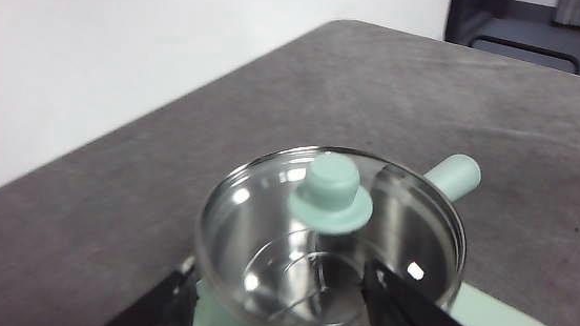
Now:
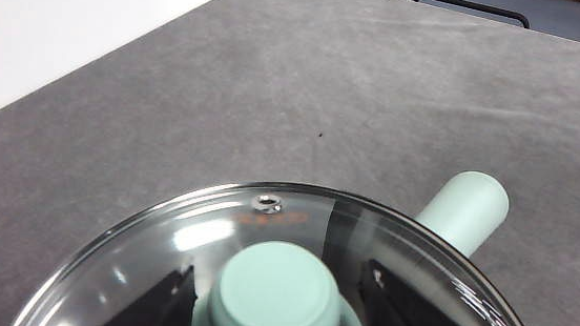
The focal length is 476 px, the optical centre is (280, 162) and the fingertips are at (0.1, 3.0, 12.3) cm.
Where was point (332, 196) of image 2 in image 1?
[365, 155]
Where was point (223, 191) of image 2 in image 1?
[309, 150]
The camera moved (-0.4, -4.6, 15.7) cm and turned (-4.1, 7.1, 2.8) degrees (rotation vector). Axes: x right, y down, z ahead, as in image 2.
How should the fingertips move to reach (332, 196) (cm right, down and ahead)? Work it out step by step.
Match in image 1: (365, 155)
Lens distortion: small
Without the rotation = (365, 155) rotated by (4.1, -7.1, -2.8) degrees = (304, 118)
Disparity in y = 118 - 196 = -78 px
Pixels from centre = 118 - 162 = -44 px
Depth = (focal length * move down - pixels from centre * move ahead) / disparity = (476 * (-4.6) - (-44) * 15.7) / (-78) = (-2189.6 - (-690.8)) / (-78) = -1498.8 / (-78) = 19.2 cm
Right of the camera = (x - centre x) * depth / focal length = (332 - 280) * 19.2 / 476 = 2.1 cm
Down from the camera = (y - centre y) * depth / focal length = (196 - 162) * 19.2 / 476 = 1.4 cm
Offset = (right, down, depth) - fingertips = (2.1, 1.4, 19.2) - (0.1, 3.0, 12.3) = (2.0, -1.6, 6.9) cm
Would the fingertips close on that exact spot? no
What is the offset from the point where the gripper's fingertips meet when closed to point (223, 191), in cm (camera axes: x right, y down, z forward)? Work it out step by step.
Match in image 1: (309, 150)
Lens distortion: small
Without the rotation = (309, 150) rotated by (4.1, -7.1, -2.8) degrees = (248, 116)
Disparity in y = 116 - 191 = -75 px
Pixels from centre = 116 - 162 = -46 px
Depth = (focal length * move down - pixels from centre * move ahead) / disparity = (476 * (-4.6) - (-46) * 15.7) / (-75) = (-2189.6 - (-722.2)) / (-75) = -1467.4 / (-75) = 19.6 cm
Right of the camera = (x - centre x) * depth / focal length = (223 - 280) * 19.6 / 476 = -2.3 cm
Down from the camera = (y - centre y) * depth / focal length = (191 - 162) * 19.6 / 476 = 1.2 cm
Offset = (right, down, depth) - fingertips = (-2.3, 1.2, 19.6) - (0.1, 3.0, 12.3) = (-2.4, -1.8, 7.3) cm
Would the fingertips close on that exact spot? no
